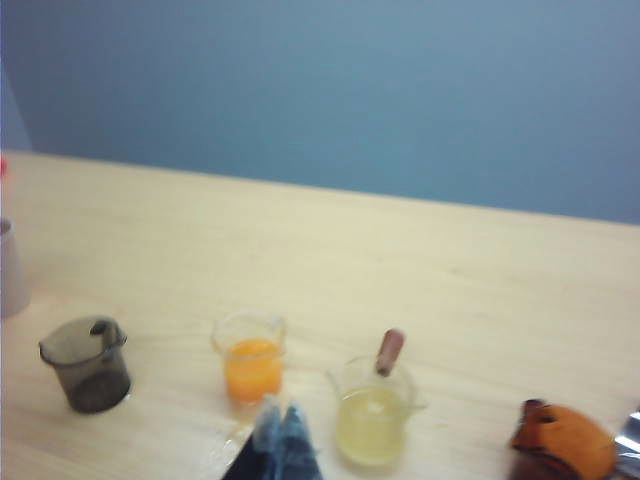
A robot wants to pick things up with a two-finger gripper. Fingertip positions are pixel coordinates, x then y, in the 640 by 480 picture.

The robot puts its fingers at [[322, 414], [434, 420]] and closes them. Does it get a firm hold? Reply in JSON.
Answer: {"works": true}

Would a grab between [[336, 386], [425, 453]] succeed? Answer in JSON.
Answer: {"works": false, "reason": "slips"}

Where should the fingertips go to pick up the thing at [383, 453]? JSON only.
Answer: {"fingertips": [[326, 394], [413, 358]]}

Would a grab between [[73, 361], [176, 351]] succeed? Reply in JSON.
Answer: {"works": false, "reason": "finger_hits_object"}

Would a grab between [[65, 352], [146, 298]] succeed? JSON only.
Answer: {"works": false, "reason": "finger_hits_object"}

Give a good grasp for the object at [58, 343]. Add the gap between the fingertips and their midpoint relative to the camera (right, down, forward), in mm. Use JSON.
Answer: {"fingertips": [[34, 381], [140, 340]], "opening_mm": 84, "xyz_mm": [-202, 104, 391]}

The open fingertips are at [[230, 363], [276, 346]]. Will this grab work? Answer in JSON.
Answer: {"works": false, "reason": "too_narrow"}

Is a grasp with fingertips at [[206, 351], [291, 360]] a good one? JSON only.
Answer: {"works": true}

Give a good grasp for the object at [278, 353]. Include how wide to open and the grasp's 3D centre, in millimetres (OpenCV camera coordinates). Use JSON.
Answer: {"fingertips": [[203, 354], [295, 353]], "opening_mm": 84, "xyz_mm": [-69, 105, 415]}

